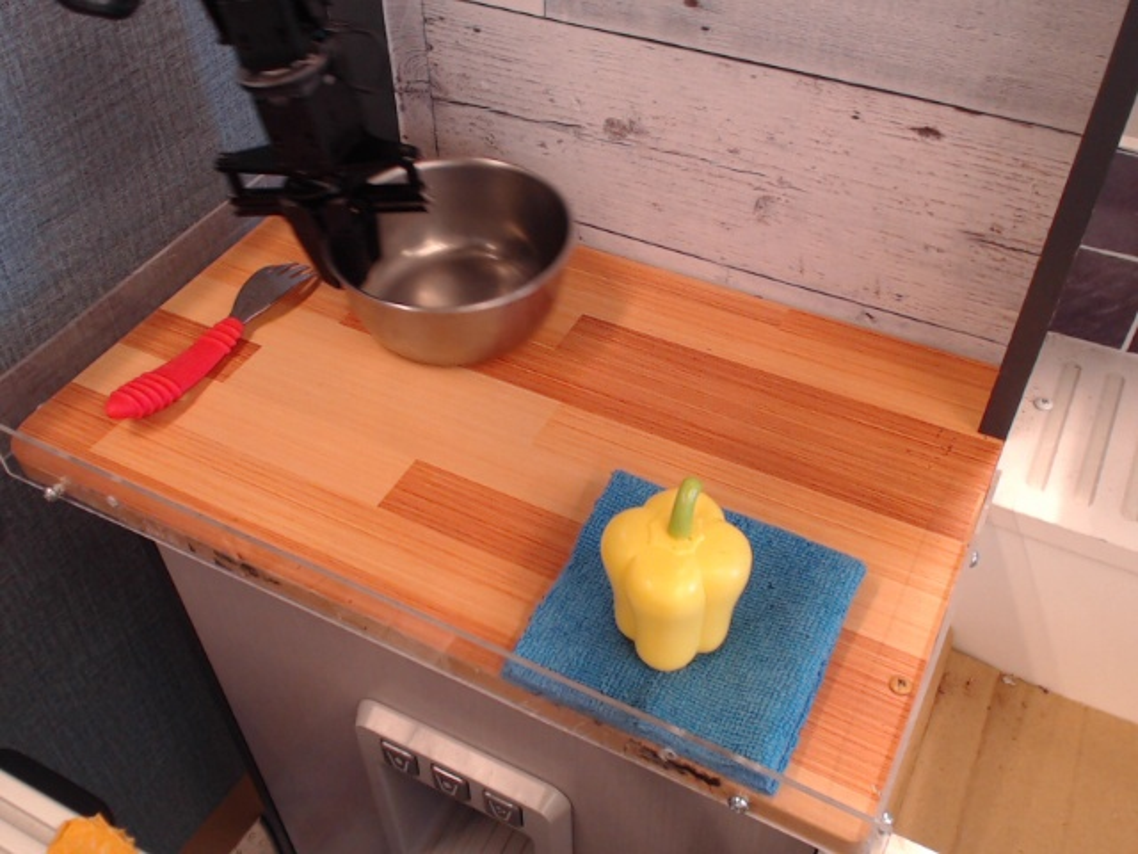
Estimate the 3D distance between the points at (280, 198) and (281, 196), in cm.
0.1
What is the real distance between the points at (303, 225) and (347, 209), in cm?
2.7
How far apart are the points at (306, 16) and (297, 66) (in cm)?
2.1
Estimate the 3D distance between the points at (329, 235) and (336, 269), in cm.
1.8
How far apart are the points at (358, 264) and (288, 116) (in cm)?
7.6
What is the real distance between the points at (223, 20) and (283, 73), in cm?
3.3
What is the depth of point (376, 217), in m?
0.524
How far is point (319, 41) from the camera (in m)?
0.482
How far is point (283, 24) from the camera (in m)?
0.446
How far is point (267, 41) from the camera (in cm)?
45.0
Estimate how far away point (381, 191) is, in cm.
49.9
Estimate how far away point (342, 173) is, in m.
0.502
